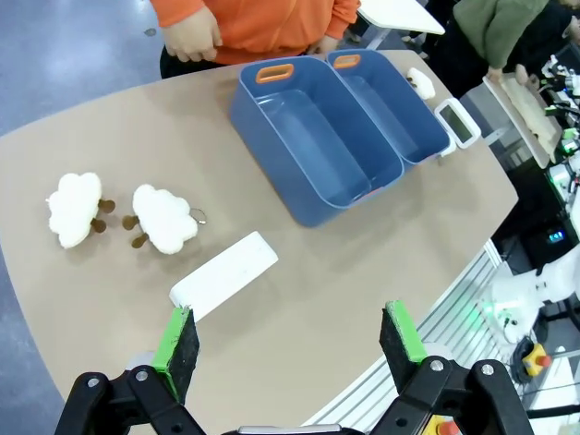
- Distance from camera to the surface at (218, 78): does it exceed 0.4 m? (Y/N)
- Y
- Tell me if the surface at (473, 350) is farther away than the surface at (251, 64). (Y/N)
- Y
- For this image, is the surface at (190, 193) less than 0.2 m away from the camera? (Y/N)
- N
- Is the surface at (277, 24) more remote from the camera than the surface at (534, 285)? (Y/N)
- N
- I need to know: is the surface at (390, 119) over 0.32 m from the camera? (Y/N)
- Y
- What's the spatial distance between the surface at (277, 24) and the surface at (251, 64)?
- 0.157 m
